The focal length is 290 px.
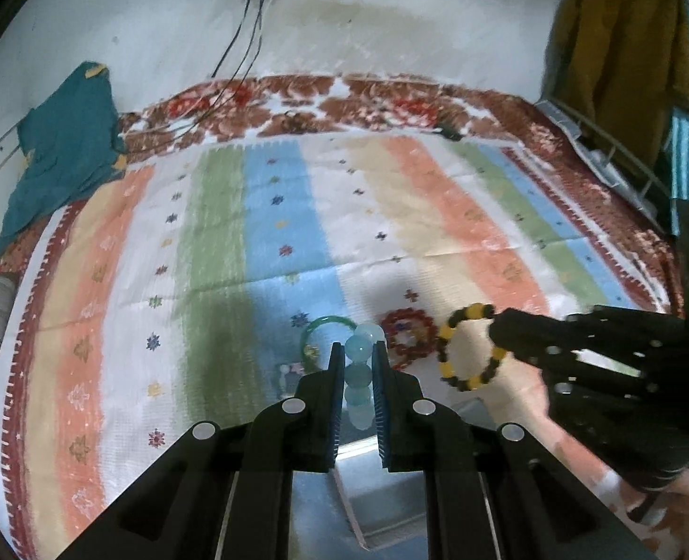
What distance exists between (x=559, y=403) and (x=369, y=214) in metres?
0.406

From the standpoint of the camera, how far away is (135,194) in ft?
1.507

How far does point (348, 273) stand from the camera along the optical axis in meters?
0.381

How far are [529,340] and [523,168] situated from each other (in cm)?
78.6

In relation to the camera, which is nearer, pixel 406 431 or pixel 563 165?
pixel 406 431

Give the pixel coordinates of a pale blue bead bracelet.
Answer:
(360, 376)

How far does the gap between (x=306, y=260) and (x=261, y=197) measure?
0.164 meters

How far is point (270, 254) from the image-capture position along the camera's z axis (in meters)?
0.396

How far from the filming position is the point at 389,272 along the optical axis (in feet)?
1.267

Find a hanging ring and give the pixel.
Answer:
(470,347)

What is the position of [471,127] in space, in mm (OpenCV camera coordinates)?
(397, -483, 762)

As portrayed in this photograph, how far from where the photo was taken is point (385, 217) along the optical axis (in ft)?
1.506

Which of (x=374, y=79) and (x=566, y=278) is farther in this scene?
(x=374, y=79)

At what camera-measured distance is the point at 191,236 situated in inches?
15.87

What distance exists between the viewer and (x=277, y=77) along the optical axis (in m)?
0.726

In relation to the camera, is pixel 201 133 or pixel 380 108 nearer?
pixel 201 133

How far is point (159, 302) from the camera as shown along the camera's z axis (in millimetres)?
325

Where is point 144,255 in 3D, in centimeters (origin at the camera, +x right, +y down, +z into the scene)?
(-31.1, -3.8, 37.1)

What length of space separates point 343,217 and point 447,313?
217 mm
